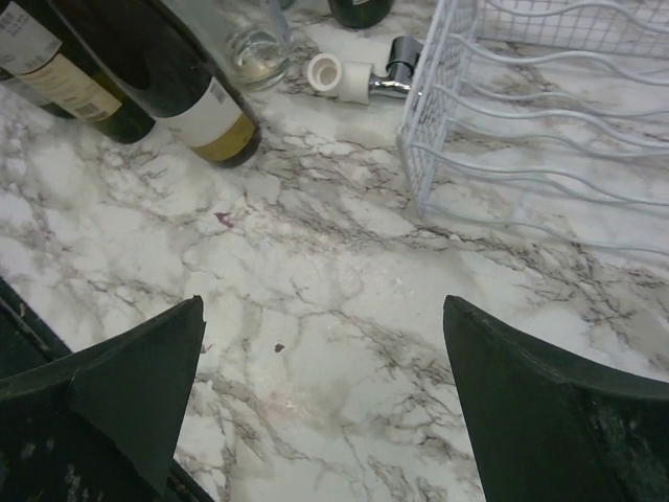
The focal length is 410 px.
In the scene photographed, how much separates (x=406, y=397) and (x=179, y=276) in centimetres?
25.5

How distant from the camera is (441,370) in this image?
338 mm

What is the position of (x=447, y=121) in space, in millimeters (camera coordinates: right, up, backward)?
(103, 124, -383)

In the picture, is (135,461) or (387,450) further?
(387,450)

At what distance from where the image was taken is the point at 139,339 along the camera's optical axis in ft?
0.341

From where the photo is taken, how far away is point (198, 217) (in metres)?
0.436

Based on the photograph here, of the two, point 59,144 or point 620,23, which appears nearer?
point 620,23

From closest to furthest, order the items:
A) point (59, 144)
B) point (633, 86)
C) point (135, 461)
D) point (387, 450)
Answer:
point (135, 461) < point (387, 450) < point (633, 86) < point (59, 144)

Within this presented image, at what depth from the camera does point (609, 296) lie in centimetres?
32.0

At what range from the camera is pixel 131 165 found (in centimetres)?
47.8

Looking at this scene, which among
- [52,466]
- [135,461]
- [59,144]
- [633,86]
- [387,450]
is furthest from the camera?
[59,144]

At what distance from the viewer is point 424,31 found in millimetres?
423

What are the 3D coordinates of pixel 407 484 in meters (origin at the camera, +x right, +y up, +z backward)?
(0.055, -0.183, -0.323)

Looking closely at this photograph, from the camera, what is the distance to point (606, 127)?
0.353 meters

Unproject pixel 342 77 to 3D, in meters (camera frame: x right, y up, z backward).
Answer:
(0.004, 0.163, -0.379)

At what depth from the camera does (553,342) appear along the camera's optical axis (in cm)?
32.2

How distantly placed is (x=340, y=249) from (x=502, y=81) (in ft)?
0.731

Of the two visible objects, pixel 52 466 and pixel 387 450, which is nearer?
pixel 52 466

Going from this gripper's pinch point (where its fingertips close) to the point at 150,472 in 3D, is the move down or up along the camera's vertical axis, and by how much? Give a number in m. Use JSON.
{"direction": "down", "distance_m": 0.038}

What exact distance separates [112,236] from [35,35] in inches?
7.97

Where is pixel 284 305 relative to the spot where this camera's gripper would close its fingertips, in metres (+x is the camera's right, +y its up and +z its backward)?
(-0.044, -0.029, -0.237)

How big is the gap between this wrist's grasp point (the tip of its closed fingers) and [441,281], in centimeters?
22.8

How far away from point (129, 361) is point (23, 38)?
38.0 cm

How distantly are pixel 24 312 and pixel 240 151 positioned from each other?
31.6 cm

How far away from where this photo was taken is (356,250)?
382mm

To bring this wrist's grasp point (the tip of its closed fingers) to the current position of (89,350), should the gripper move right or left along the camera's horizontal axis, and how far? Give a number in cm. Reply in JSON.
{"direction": "left", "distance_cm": 5.4}

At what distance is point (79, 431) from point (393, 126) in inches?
14.89
